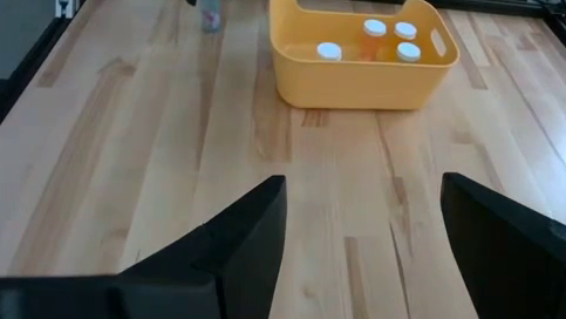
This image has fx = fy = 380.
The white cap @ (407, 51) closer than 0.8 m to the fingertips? yes
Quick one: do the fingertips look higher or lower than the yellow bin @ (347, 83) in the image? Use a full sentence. The fingertips are lower in the image.
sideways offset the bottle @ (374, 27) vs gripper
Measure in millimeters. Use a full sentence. The TCP must translate sideways to align with the bottle @ (374, 27), by 32 mm to the right.
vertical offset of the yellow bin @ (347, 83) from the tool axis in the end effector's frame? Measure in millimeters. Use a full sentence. The up/down move of the end effector in its own frame that lines it up with the yellow bin @ (347, 83) is 39 mm down.
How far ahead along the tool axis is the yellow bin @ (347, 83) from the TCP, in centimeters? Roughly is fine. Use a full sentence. For the fingertips to be even with the yellow bin @ (347, 83), the arm must advance 29 cm.
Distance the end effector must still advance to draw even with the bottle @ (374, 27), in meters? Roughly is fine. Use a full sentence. Counting only the direction the gripper points, the bottle @ (374, 27) is ahead of the jaw tips by 0.36 m.
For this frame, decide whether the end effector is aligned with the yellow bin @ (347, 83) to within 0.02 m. no
